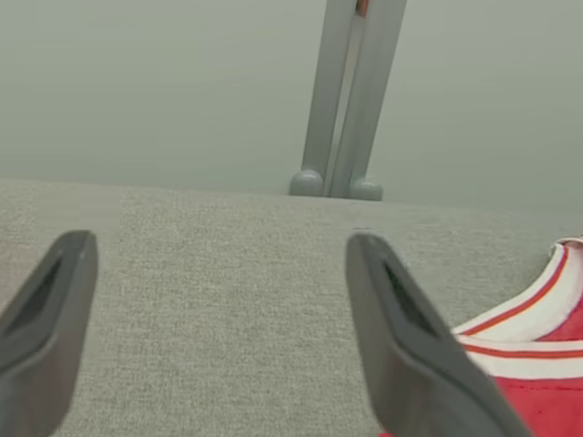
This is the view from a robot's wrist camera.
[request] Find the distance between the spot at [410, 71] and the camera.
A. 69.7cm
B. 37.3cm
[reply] A.
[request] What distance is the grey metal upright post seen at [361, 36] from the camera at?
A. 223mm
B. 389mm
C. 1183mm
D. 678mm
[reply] D.
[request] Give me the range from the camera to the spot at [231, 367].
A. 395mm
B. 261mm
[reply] B.
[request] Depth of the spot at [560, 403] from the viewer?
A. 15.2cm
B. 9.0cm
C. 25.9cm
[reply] C.
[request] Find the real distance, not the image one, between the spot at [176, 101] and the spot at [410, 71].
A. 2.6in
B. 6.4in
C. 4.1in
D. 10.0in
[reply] D.
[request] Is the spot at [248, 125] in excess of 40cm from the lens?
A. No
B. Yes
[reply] B.
